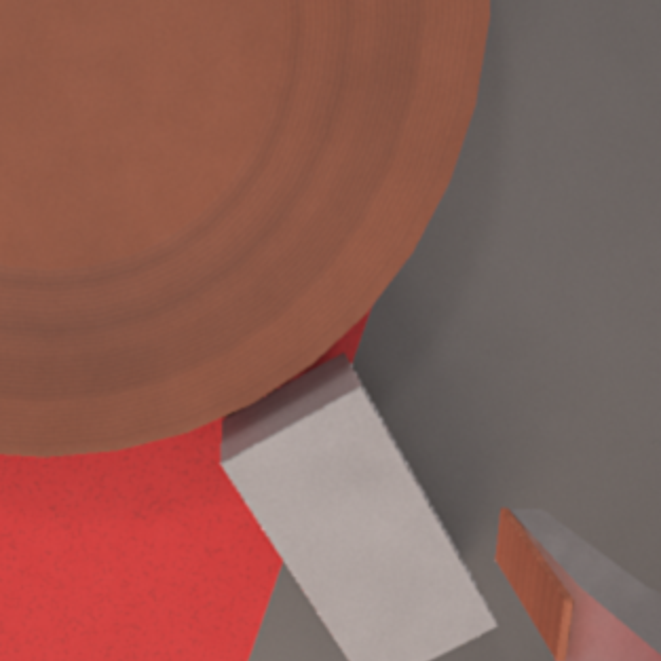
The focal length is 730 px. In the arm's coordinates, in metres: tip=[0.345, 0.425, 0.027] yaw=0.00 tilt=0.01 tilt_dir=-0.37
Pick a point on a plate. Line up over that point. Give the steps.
Plate: pixel (64, 66)
Spot straight below the gripper: (239, 475)
Offset right in the picture: about -0.042 m
Offset up in the picture: about 0.095 m
Picture right, in the arm's axes = (cos(yaw), sin(yaw)) = (cos(0.00), sin(0.00)) = (1.000, 0.000)
Picture up, in the arm's axes = (-sin(yaw), cos(yaw)) = (0.000, 1.000)
Move = offset right * picture right + offset up * picture up = -0.042 * (1.000, 0.000) + 0.095 * (0.000, 1.000) = (-0.042, 0.095) m
Goal = tip + move = (0.345, 0.425) + (-0.042, 0.095) = (0.303, 0.520) m
Distance to move = sqrt((-0.042)^2 + 0.095^2) = 0.104 m
Lined up to begin with (within 0.02 m)? 0.104 >= 0.02, so no
